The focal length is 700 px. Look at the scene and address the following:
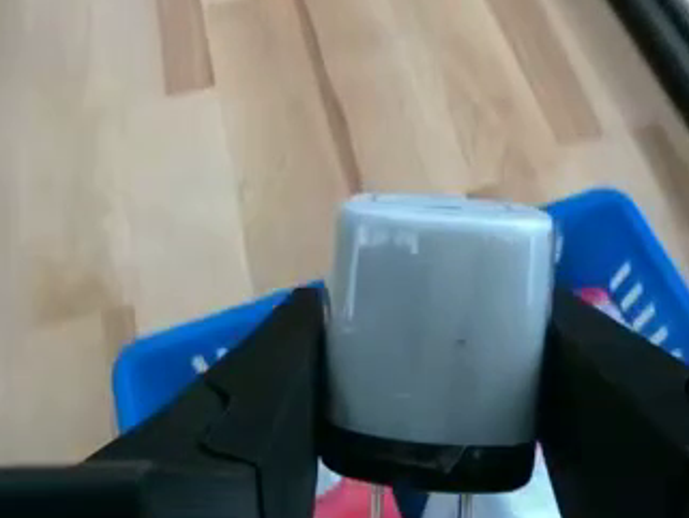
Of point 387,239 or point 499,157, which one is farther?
point 499,157

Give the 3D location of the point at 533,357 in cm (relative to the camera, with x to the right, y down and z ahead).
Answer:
(2.4, 1.2, 8.9)

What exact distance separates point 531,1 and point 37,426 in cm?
27.0

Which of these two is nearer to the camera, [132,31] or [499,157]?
[499,157]

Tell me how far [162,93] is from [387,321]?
25.0cm

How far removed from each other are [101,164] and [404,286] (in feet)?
0.777

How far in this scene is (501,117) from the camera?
0.286 m

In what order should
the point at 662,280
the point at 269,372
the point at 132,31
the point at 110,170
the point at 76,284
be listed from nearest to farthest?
the point at 269,372 → the point at 662,280 → the point at 76,284 → the point at 110,170 → the point at 132,31

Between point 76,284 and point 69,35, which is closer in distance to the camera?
point 76,284

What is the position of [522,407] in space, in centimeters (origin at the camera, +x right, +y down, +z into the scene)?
(2.3, 1.9, 9.0)

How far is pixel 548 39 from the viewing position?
303 mm

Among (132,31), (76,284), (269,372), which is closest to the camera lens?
(269,372)

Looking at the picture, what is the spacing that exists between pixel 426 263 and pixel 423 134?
20.5 centimetres

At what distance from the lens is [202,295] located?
0.264 metres

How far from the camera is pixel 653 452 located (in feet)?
0.213

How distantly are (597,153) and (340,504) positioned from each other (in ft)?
0.549

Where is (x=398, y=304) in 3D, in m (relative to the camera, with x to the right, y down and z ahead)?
(0.007, 0.006, 0.091)

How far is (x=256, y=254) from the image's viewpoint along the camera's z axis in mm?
269

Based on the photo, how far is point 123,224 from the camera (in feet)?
0.922

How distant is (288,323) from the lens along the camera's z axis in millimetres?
92

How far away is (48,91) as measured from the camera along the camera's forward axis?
1.044ft

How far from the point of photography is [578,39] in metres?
0.301

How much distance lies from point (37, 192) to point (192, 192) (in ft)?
0.215
